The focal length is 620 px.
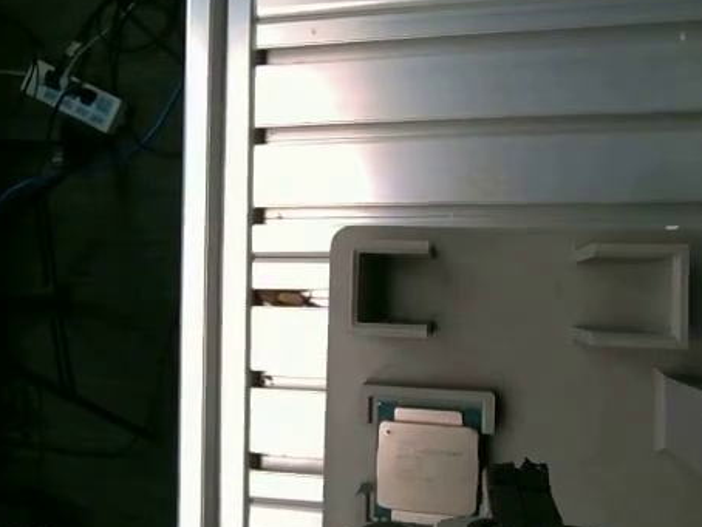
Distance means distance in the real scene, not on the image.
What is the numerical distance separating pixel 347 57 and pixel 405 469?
190 millimetres

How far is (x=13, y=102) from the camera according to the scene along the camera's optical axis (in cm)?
127.3

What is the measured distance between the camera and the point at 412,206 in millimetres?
280

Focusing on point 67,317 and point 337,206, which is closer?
point 337,206

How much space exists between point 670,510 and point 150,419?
42.91 inches

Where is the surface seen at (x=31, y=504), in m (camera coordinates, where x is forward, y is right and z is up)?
(1.243, -0.666, -0.503)

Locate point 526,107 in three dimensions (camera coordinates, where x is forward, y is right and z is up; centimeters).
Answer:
(26.9, 7.6, 6.8)

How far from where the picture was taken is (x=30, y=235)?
1258 millimetres

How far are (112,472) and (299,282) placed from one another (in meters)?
1.092

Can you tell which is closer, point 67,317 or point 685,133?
point 685,133

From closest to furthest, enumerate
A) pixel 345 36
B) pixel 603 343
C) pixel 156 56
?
pixel 603 343
pixel 345 36
pixel 156 56

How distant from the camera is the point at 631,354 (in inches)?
9.94

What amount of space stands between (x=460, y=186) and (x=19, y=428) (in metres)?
1.289

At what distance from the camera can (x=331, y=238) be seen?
0.946 ft

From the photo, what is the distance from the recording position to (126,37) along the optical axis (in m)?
1.197

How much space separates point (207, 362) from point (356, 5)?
0.186 m

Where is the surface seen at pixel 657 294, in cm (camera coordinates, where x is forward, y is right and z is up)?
(24.2, 11.9, -1.2)

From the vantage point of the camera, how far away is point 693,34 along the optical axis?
0.827 ft

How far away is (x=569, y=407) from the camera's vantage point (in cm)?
25.8

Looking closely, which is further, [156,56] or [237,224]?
[156,56]

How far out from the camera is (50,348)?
1238mm

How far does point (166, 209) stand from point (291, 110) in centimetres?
93.6

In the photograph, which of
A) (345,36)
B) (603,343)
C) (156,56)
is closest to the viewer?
(603,343)
